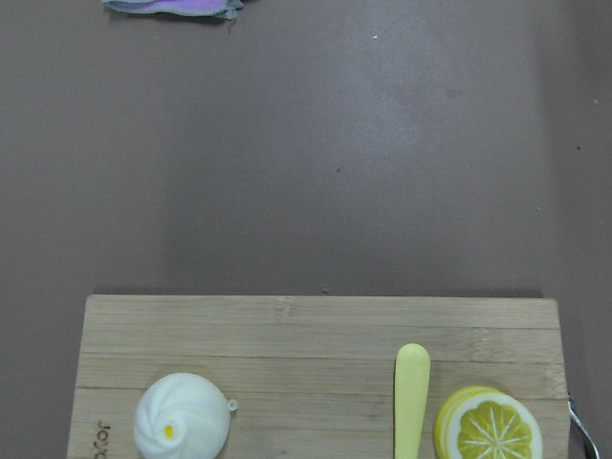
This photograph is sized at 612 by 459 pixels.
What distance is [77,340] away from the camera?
0.329 metres

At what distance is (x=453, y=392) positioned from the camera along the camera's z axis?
28.9 centimetres

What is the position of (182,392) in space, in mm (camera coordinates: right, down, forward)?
(-77, 101, 271)

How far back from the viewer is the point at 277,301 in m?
0.311

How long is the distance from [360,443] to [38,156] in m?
0.334

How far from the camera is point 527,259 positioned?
1.064ft

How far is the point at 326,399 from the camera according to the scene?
0.293 m

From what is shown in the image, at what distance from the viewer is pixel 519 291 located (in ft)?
1.048

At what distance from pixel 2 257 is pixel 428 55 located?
1.248 ft

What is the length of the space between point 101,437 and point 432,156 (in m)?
0.312

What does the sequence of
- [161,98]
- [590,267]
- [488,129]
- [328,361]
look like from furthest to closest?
[161,98] > [488,129] > [590,267] > [328,361]

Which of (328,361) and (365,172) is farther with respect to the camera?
(365,172)

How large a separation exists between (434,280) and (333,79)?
18.2 cm

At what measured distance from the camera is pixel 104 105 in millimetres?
373

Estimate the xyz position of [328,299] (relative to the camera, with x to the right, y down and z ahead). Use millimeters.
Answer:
(15, 50, 309)

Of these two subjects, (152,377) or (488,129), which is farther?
(488,129)

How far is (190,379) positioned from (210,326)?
40 mm

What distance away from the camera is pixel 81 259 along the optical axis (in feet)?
1.128

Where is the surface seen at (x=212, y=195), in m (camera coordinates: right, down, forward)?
(-0.075, -0.026, 0.350)

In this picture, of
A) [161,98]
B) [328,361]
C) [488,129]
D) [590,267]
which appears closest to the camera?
[328,361]

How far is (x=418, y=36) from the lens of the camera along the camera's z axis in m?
0.372

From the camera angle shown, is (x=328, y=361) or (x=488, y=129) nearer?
(x=328, y=361)

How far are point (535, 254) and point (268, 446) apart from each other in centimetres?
23.1
